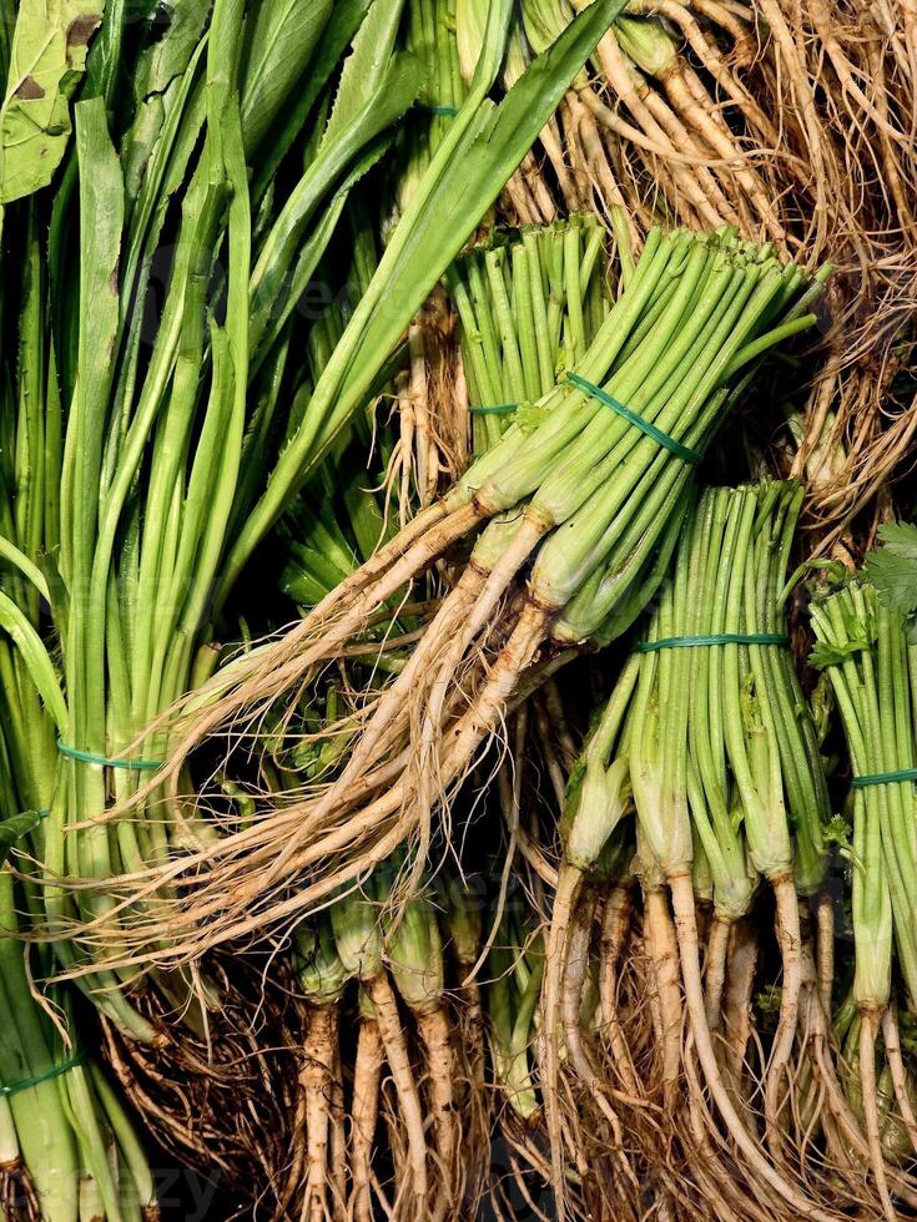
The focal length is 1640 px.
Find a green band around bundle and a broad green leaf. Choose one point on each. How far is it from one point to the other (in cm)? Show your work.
Green band around bundle: at (711, 641), depth ~ 38.9 cm
Broad green leaf: at (91, 333), depth ~ 37.7 cm
Gap in the image plane ~ 16.1 cm
Depth gap = 38.9 - 37.7 = 1.2 cm
Straight-line distance = sqrt(gap in the image plane**2 + depth gap**2) = sqrt(16.1**2 + 1.2**2) = 16.1 cm
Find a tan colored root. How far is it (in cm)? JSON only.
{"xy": [785, 1010], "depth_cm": 38.0}
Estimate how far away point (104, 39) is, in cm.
37.6
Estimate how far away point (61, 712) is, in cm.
37.9
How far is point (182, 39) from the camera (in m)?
0.386
